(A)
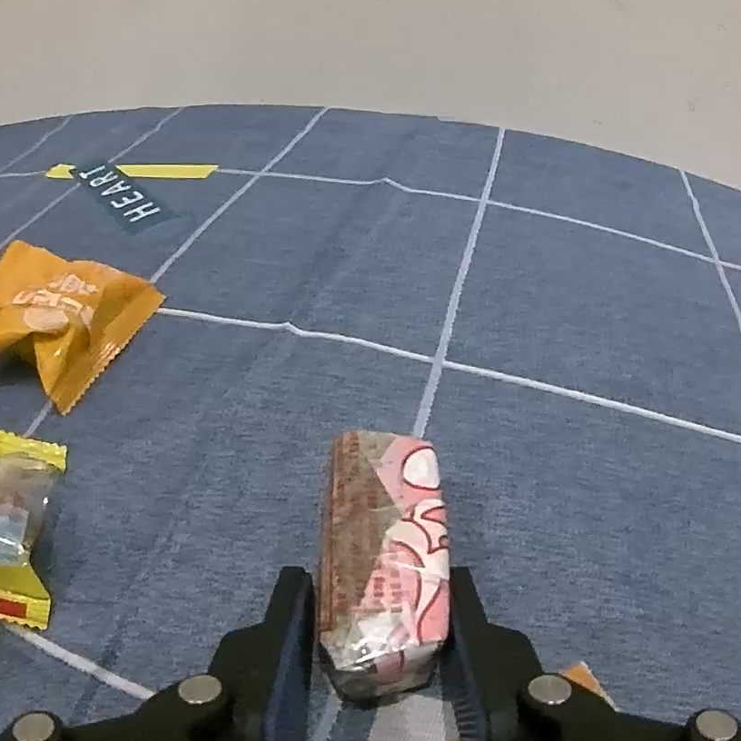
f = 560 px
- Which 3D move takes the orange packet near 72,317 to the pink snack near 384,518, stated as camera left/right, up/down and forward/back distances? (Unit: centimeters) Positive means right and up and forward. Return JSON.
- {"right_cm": 10.3, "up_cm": -5.6, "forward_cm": -5.8}
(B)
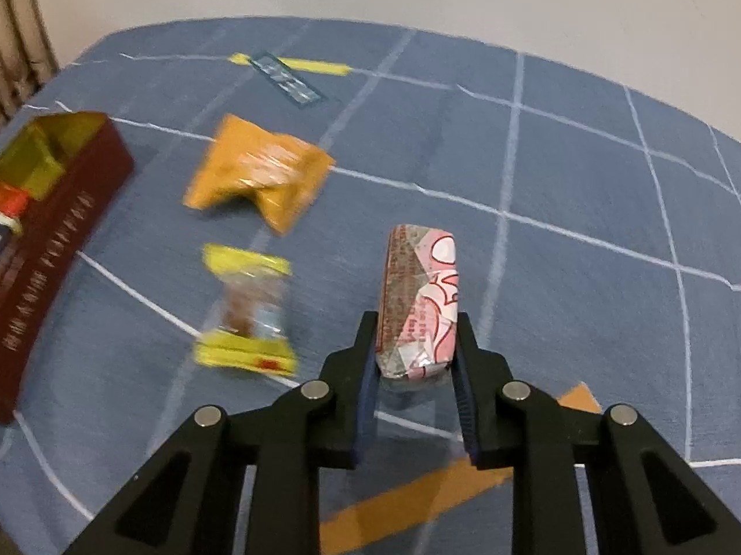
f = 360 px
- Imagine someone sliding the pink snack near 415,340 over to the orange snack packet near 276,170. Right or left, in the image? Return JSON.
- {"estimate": "left"}
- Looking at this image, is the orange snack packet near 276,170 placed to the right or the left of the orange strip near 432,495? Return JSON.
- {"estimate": "left"}
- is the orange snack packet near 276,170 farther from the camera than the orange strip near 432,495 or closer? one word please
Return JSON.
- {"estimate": "farther"}
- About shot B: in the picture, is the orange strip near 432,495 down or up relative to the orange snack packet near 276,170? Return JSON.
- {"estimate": "down"}
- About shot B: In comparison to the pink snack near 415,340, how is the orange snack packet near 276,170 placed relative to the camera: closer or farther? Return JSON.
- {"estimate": "farther"}
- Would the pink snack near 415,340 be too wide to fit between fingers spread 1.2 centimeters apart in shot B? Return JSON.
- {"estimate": true}
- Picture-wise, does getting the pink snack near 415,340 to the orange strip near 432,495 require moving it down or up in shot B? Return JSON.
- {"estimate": "down"}
